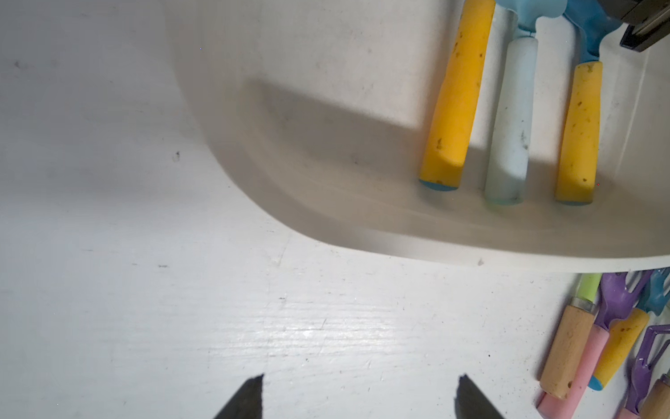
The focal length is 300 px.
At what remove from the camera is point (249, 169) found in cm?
8.9

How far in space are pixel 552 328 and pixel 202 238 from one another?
12.47 inches

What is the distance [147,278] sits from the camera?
15.6cm

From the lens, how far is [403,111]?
7.20 inches

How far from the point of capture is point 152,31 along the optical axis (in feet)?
0.47

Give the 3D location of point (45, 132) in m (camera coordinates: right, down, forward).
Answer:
(-0.120, -0.030, 0.137)

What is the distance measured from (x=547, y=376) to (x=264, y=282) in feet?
0.92

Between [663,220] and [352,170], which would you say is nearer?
[352,170]

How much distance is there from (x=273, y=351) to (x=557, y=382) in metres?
0.26

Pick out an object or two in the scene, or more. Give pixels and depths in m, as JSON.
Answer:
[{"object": "yellow handle", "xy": [454, 98], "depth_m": 0.173}]

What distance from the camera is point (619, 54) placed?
0.808 ft

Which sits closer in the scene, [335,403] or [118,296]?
[118,296]

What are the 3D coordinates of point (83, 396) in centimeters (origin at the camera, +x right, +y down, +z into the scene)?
(-12.3, 8.7, 15.5)

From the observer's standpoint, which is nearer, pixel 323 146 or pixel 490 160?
pixel 323 146

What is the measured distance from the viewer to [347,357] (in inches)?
7.87

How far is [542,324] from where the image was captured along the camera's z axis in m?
0.27

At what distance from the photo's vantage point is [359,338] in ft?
0.66

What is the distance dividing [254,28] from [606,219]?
11.07 inches
